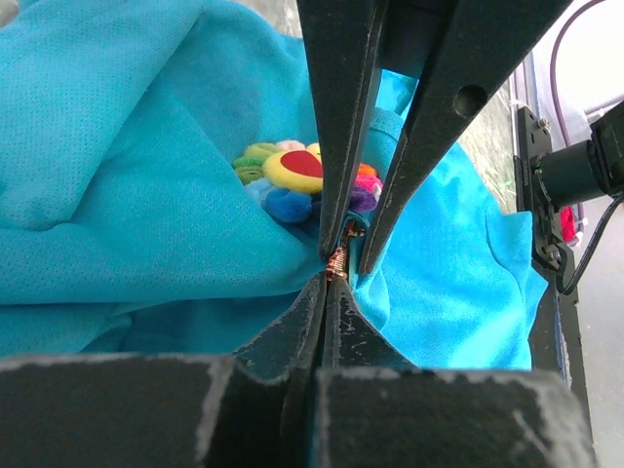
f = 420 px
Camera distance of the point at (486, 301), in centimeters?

Its depth is about 26.7 centimeters.

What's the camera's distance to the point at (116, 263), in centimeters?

That's 14.1 centimeters.

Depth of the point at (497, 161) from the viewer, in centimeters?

About 42.0 centimeters from the camera.

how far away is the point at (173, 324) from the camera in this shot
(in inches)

Depth: 6.5 inches.

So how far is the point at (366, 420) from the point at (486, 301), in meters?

That's roughly 0.263 meters.

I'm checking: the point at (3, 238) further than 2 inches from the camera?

yep

